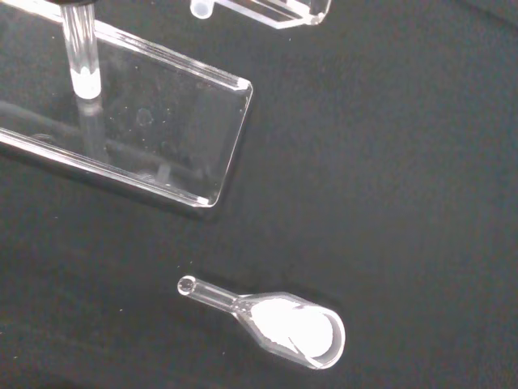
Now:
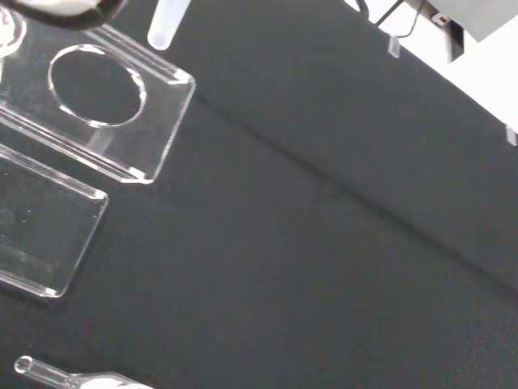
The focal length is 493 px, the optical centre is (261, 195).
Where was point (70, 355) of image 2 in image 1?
[235, 272]
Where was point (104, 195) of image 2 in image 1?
[248, 84]
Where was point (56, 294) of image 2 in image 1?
[209, 203]
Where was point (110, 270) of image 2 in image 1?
[266, 173]
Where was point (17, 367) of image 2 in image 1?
[180, 288]
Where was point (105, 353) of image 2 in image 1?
[273, 269]
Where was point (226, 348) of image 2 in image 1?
[415, 260]
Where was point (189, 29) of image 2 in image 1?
out of view
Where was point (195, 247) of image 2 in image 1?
[364, 138]
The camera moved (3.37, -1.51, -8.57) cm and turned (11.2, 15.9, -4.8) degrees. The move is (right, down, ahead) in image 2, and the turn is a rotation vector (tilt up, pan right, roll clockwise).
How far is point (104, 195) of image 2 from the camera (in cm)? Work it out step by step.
Same point in image 1: (248, 84)
Lens distortion: small
Without the rotation = (248, 84) rotated by (-11.2, -15.9, 4.8) degrees = (114, 173)
Shift in y = 173 - 195 = -22 px
Pixels from centre = 173 - 195 = -22 px
Depth = (focal length * move down - pixels from centre * move ahead) / shift = (493 * (-1.51) - (-22) * (-8.57)) / (-22) = (-744.43 - 188.54) / (-22) = -932.97 / (-22) = 42.4 cm
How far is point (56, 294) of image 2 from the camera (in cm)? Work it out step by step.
Same point in image 1: (209, 203)
Lens distortion: small
Without the rotation = (209, 203) rotated by (-11.2, -15.9, 4.8) degrees = (54, 295)
Shift in x = 54 - 56 = -2 px, too small to triangulate
Depth by eye ≈ 37.4 cm
